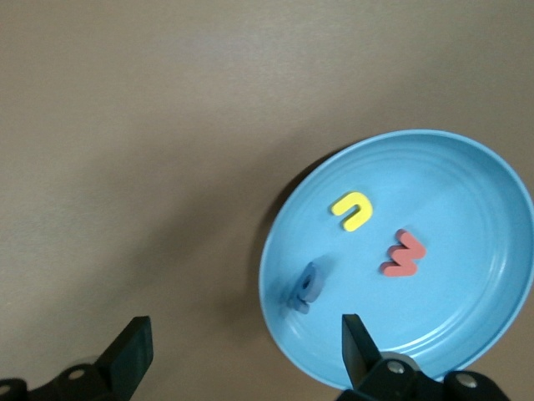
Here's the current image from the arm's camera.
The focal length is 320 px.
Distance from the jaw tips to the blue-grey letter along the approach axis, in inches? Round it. 2 inches
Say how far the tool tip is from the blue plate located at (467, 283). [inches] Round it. 7 inches
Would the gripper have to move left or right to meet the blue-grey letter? right
